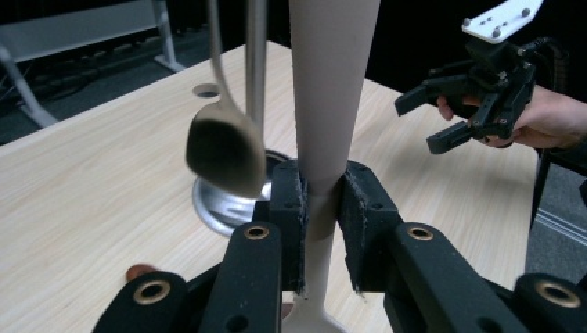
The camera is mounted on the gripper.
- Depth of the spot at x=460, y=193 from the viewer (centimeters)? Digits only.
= 41.0
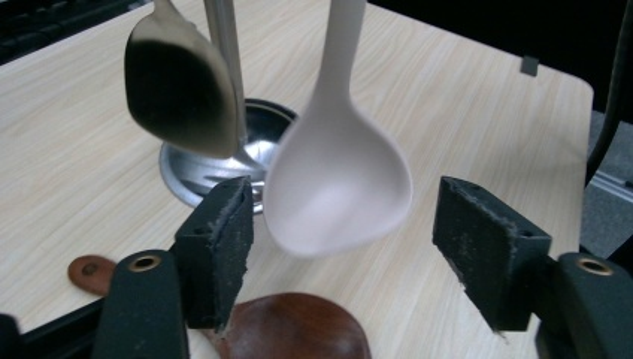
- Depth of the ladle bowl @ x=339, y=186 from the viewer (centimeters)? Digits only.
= 18.0
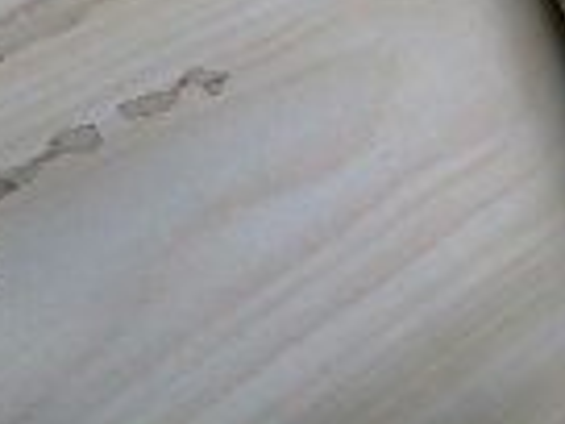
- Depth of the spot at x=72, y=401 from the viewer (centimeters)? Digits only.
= 11.8
